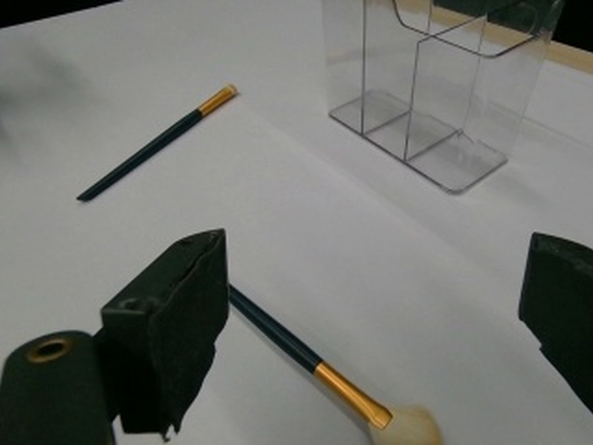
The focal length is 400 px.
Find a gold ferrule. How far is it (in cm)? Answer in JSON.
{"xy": [365, 406], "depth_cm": 15.5}
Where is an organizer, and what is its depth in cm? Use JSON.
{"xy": [434, 67], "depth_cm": 20.8}
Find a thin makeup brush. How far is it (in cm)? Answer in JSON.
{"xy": [404, 425], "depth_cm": 15.0}
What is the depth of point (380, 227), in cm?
22.8
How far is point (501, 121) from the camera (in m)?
0.22
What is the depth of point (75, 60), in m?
0.40
